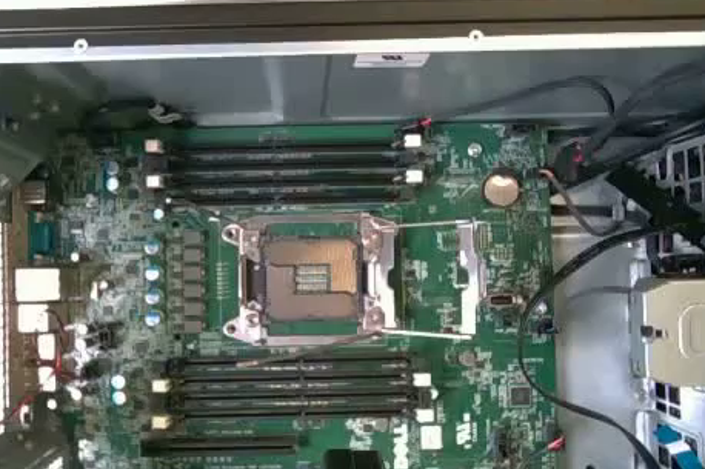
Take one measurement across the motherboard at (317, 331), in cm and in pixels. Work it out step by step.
True span ~ 26.8 cm
Endpoints: (64, 353), (519, 314)
Apparent span = sqrt((519 - 64)**2 + (353 - 314)**2) = 457 px
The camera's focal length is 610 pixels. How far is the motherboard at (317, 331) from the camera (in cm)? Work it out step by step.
Distance = focal length * true span / apparent span = 610 * 26.8 / 457 = 35.8 cm
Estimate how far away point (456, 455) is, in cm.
35.4
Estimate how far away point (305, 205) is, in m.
0.359
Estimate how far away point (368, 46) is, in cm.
21.1
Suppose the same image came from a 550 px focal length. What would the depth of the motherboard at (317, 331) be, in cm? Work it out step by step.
Distance = focal length * true span / apparent span = 550 * 26.8 / 457 = 32.3 cm
